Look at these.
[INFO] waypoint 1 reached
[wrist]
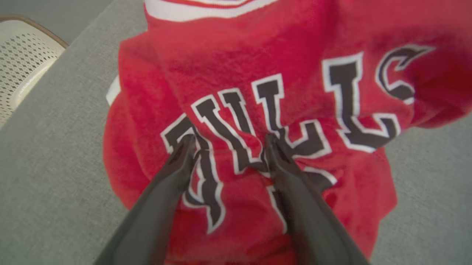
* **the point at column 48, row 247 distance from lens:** 122 mm
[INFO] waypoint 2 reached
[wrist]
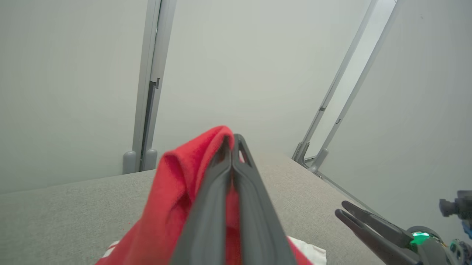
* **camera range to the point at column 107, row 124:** 532 mm
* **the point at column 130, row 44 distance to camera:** 475 mm
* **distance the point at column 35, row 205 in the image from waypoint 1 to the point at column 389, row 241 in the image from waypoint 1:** 238 mm
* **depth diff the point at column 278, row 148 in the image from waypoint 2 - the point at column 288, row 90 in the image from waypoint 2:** 236 mm
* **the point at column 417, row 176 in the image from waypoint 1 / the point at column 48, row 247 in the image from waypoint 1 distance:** 282 mm
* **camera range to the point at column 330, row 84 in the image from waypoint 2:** 1191 mm
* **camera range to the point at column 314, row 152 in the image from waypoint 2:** 1360 mm
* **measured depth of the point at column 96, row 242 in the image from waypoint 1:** 124 mm
